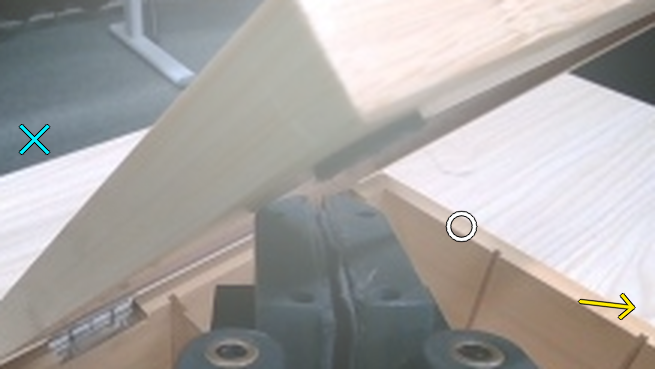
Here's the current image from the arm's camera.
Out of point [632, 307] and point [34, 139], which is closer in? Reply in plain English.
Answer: Of the two, point [632, 307] and point [34, 139], the one nearest the camera is point [632, 307].
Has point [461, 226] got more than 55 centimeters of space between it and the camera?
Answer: no
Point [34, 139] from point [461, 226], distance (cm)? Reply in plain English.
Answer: The distance of point [34, 139] from point [461, 226] is about 156.8 centimeters.
